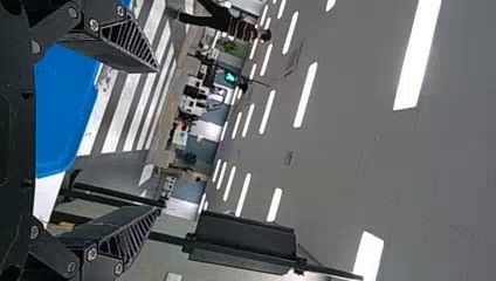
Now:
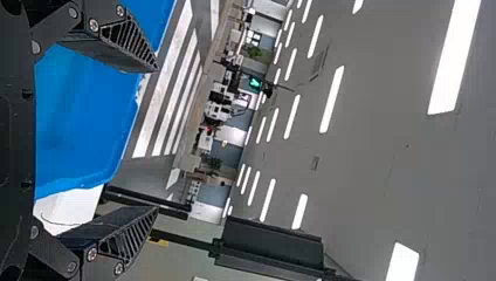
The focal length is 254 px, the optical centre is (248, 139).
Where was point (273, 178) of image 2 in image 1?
[248, 173]
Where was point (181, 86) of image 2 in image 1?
[154, 79]
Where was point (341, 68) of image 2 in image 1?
[314, 64]
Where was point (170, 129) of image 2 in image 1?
[142, 124]
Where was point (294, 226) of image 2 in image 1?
[268, 219]
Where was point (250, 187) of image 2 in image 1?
[226, 183]
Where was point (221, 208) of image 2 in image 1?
[197, 204]
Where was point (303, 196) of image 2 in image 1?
[278, 190]
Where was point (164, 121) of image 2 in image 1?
[135, 116]
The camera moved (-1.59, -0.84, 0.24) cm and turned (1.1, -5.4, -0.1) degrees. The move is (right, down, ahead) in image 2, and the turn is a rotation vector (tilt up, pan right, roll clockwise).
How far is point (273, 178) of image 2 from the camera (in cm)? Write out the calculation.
Match in image 1: (248, 173)
Lens distortion: small
With the camera's turn undone = (248, 173) rotated by (-1.1, 5.4, 0.1) degrees = (272, 178)
Shift in x = 272 - 273 = -1 px, too small to triangulate
Depth ≈ 667.3 cm
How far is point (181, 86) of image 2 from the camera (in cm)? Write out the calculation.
Match in image 1: (154, 79)
Lens distortion: small
With the camera's turn undone = (154, 79) rotated by (-1.1, 5.4, 0.1) degrees = (181, 86)
Shift in x = 181 - 181 = 0 px, too small to triangulate
Depth ≈ 447.1 cm
